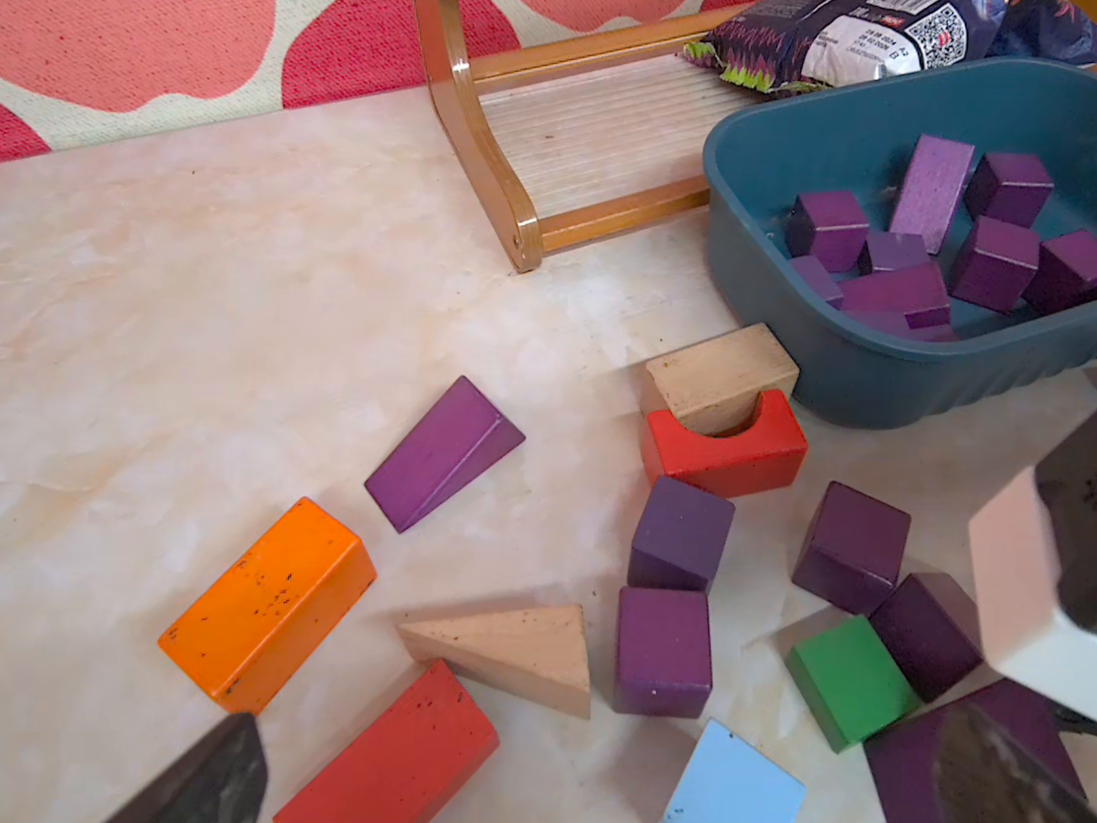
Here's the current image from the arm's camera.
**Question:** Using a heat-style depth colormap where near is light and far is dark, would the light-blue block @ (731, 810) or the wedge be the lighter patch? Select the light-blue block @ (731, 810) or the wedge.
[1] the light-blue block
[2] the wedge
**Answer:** 1

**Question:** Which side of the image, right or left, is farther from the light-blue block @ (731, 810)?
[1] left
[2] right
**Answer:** 1

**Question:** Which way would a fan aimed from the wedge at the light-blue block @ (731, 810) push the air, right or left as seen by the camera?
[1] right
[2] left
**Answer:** 1

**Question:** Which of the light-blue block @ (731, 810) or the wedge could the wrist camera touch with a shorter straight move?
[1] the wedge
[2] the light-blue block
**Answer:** 2

